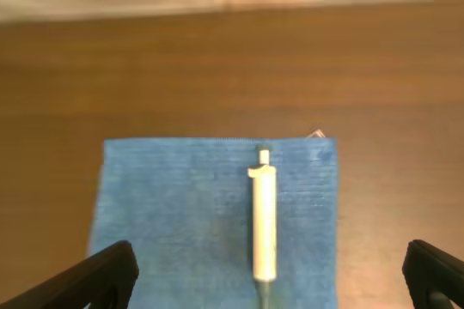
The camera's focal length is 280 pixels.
**Question:** By how much should the gripper move forward to bring its tips level with the blue cloth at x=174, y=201?
Options: 19 centimeters | 36 centimeters
**Answer:** 19 centimeters

**Question:** How far do I need to slide sideways to line up with the blue cloth?
Options: right: 12 centimeters | left: 12 centimeters
**Answer:** left: 12 centimeters

